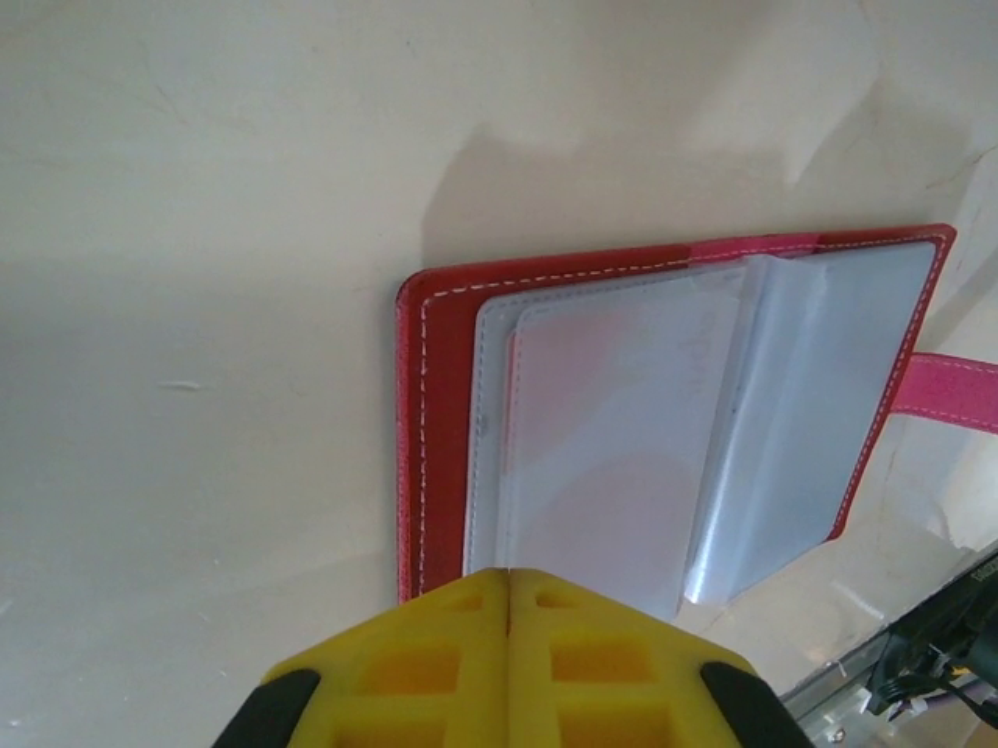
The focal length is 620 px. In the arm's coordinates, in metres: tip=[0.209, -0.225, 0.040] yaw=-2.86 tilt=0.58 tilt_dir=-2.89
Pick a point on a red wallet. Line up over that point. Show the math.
Red wallet: pixel (941, 388)
Spot straight below the gripper: (453, 535)
Error right in the picture ≈ 0.167 m
Error up in the picture ≈ -0.018 m, ignoring height (the point only appears above the landing spot because of the viewpoint)
Picture right, in the arm's axes = (cos(yaw), sin(yaw)) = (cos(-2.86), sin(-2.86)) = (-0.961, -0.278)
Picture up, in the arm's axes = (-sin(yaw), cos(yaw)) = (0.278, -0.961)
Move = error right · picture right + error up · picture up = 0.167 · (-0.961, -0.278) + (-0.018) · (0.278, -0.961) = (-0.165, -0.029) m
Goal = tip + move = (0.209, -0.225) + (-0.165, -0.029) = (0.044, -0.254) m
Length of the move = √((-0.165)² + (-0.029)²) = 0.168 m
Lined up already (within 0.02 m)? 0.168 ≥ 0.02, so no
